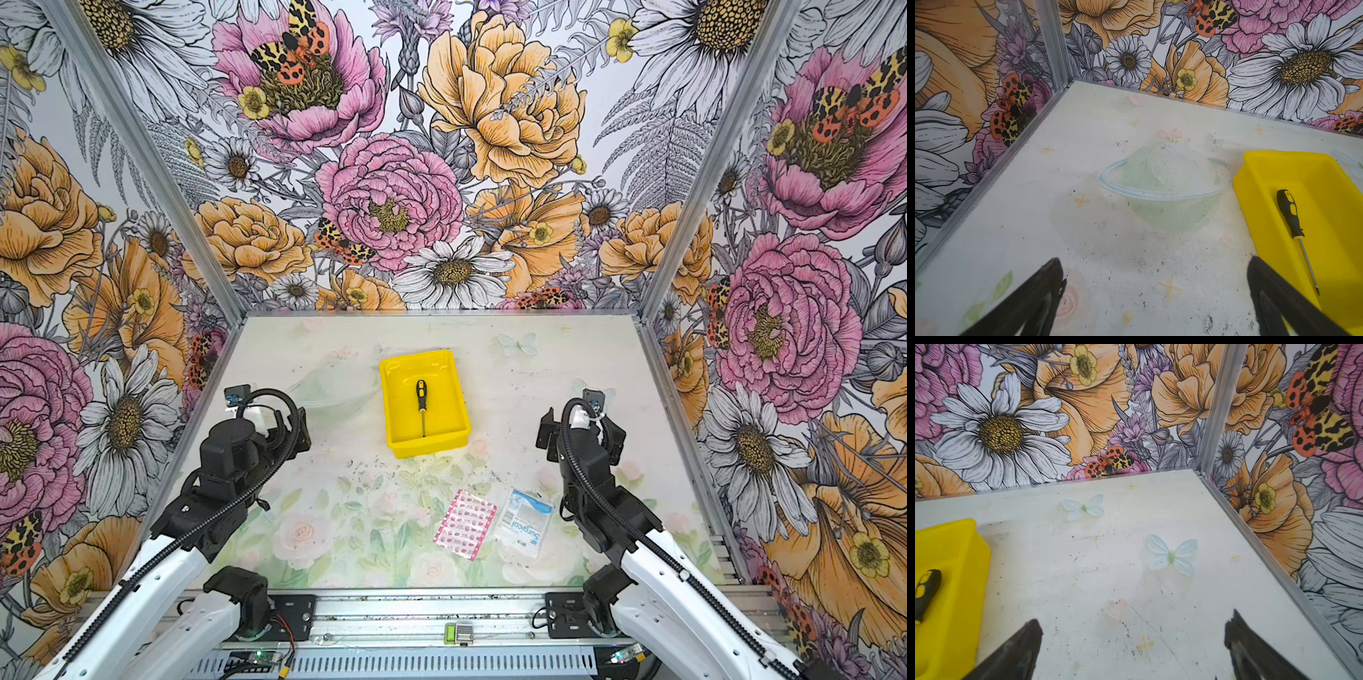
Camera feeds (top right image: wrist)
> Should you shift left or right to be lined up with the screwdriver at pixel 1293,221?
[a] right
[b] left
a
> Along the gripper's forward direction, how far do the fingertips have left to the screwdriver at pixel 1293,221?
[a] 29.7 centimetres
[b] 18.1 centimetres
b
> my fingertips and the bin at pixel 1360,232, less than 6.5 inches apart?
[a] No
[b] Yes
a
